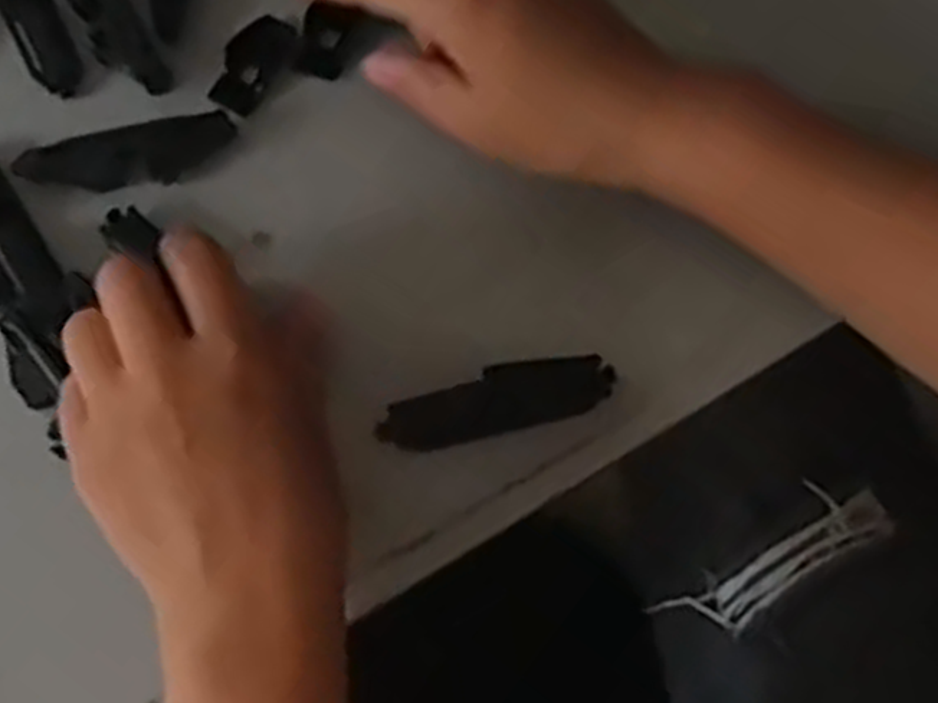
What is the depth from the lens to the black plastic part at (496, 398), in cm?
39.4
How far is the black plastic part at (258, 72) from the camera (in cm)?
43.9
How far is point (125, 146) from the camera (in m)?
0.411
